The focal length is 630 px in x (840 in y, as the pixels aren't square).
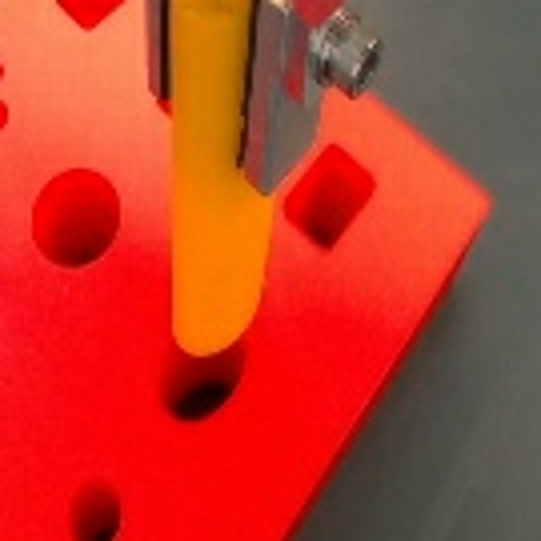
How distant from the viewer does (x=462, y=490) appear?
0.881ft

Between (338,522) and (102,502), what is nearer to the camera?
(102,502)

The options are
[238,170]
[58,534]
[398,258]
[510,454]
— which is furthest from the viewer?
[510,454]

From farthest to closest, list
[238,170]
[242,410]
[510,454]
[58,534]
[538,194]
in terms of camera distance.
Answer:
[538,194] > [510,454] > [242,410] > [58,534] > [238,170]

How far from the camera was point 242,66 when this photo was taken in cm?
12.5

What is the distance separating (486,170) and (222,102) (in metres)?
0.241

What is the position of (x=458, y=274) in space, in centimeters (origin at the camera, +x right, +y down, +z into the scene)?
(8.7, 0.1, 30.9)

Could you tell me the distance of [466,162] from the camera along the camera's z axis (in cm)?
33.8

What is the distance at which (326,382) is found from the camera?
0.740 ft

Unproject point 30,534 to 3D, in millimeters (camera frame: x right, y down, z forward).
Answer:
(-76, 63, 192)

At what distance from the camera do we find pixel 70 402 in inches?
8.29

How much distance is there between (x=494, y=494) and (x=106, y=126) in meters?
0.196

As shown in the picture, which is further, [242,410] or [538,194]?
[538,194]

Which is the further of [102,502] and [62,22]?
[62,22]

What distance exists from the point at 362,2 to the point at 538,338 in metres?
0.176

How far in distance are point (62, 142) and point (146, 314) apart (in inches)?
2.81

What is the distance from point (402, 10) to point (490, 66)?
55 mm

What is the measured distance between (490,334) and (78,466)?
0.190 metres

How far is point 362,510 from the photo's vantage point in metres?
0.260

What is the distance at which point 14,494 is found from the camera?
196mm

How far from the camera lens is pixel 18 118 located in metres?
0.255

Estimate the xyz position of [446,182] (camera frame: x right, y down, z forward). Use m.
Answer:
(0.071, -0.027, 0.267)

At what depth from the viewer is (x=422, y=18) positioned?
1.243 feet
